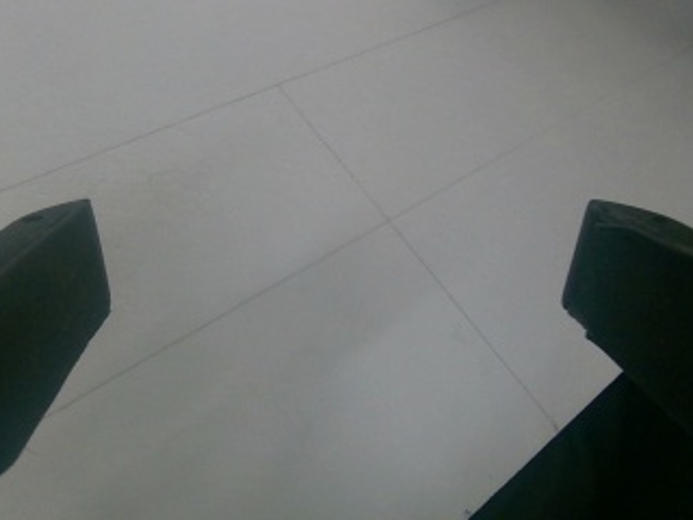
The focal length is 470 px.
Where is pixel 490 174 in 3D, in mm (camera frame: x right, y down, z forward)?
(71, -43, 242)

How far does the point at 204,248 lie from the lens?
189mm

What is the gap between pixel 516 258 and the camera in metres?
0.222

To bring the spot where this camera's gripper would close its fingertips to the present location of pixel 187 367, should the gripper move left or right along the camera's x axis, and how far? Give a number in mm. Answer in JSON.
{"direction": "left", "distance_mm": 53}

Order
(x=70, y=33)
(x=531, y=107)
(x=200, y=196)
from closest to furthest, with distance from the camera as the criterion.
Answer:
(x=200, y=196), (x=70, y=33), (x=531, y=107)

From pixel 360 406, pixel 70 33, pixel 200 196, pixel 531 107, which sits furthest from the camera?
pixel 531 107

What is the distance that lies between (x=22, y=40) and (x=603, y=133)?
0.308m

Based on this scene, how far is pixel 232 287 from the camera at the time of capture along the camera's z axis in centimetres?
18.4

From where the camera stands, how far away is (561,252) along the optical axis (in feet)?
0.752

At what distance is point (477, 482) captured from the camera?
0.173 m

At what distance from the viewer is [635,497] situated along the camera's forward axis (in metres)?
0.182

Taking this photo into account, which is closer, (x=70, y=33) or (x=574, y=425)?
(x=574, y=425)

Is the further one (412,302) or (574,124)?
(574,124)

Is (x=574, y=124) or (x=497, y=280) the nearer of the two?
(x=497, y=280)

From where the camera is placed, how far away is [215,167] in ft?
0.682

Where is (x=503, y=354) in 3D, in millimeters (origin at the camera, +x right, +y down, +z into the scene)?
(64, 39, 199)

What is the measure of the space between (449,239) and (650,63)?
20.8 centimetres

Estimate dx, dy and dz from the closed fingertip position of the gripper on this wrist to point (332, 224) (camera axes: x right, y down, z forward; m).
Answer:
(-0.002, -0.011, 0.100)

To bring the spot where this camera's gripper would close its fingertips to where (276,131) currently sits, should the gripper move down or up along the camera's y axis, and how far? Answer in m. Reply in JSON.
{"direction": "up", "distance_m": 0.058}

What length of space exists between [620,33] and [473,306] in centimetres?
23.8

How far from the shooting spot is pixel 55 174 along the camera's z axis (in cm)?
18.8

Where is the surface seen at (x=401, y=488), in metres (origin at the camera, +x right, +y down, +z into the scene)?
(0.019, 0.080, 0.166)

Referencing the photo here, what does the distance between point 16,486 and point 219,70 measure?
7.76 inches

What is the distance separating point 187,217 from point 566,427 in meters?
0.174

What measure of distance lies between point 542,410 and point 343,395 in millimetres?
80

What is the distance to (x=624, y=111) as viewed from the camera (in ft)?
0.939

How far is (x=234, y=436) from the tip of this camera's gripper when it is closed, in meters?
0.091
